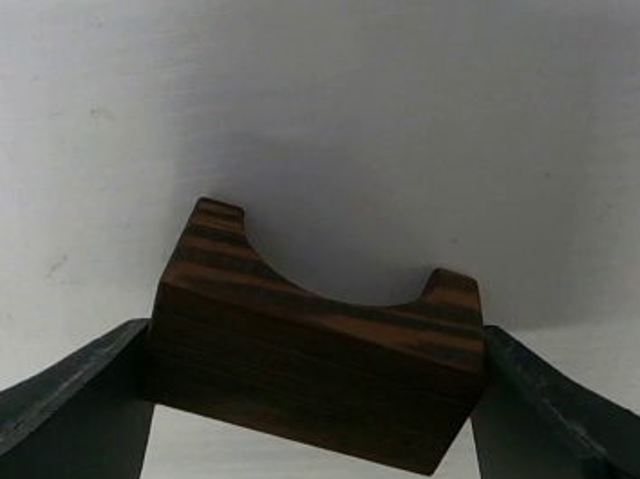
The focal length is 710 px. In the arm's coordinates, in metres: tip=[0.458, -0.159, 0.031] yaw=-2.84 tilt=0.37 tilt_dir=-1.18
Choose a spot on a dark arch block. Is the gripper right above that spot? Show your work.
Dark arch block: pixel (319, 364)
Where the gripper would land: (314, 337)
Error right in the image ≈ 0.002 m
Error up in the image ≈ 0.010 m (as if seen from straight overhead; perspective puts the point's pixel below the landing spot)
Image right, in the arm's axes = (cos(yaw), sin(yaw)) = (cos(-2.84), sin(-2.84)) = (-0.955, -0.297)
Image up, in the arm's axes = (-sin(yaw), cos(yaw)) = (0.297, -0.955)
Move = error right × image right + error up × image up = 0.002 × (-0.955, -0.297) + 0.010 × (0.297, -0.955) = (0.001, -0.010) m
Goal = tip + move = (0.458, -0.159) + (0.001, -0.010) = (0.459, -0.169) m
Length of the move = √(0.001² + (-0.010)²) = 0.010 m
Lined up (within 0.02 m)? 0.010 < 0.02, so yes
